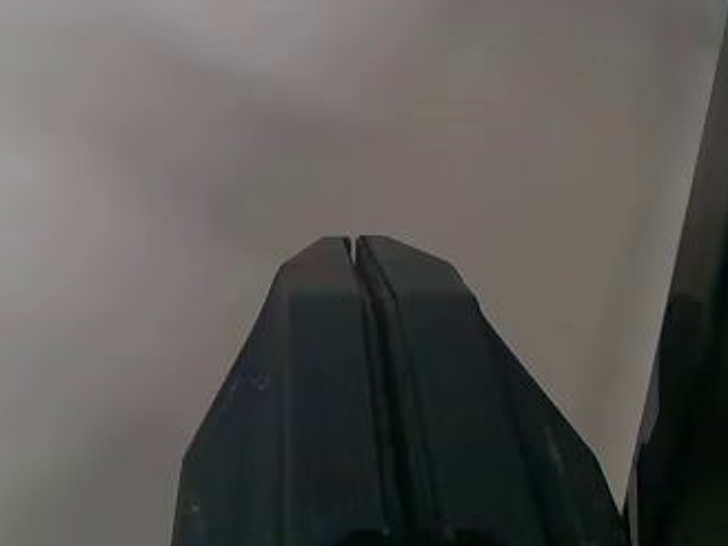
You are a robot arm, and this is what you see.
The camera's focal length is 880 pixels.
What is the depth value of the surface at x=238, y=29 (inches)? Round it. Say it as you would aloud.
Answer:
Six inches.
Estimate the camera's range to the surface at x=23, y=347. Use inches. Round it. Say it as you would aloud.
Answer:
Five inches.
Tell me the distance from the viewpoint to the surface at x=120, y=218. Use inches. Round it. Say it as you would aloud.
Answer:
Five inches.
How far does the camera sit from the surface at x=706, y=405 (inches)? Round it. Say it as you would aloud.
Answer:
Three inches.
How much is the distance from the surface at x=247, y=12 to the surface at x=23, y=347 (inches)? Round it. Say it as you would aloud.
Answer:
Three inches.
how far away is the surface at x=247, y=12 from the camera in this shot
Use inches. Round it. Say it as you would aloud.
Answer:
Six inches.
